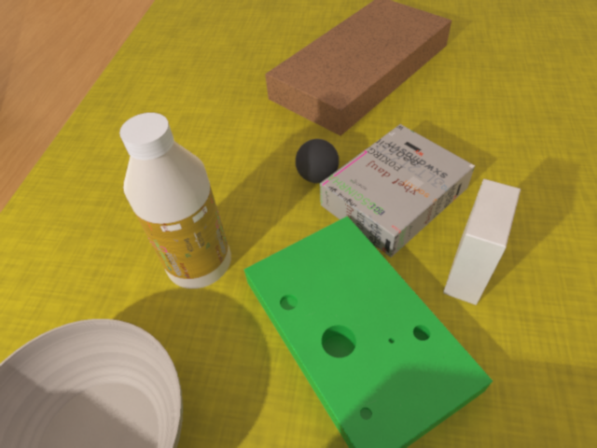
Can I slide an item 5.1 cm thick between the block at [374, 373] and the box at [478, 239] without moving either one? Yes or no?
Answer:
No.
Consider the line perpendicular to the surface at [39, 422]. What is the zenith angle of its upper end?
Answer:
44 deg.
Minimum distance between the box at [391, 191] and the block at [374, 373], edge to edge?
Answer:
0.5 cm.
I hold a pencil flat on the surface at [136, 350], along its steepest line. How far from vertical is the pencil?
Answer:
30 deg.
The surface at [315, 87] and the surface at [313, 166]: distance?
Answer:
11.8 cm.
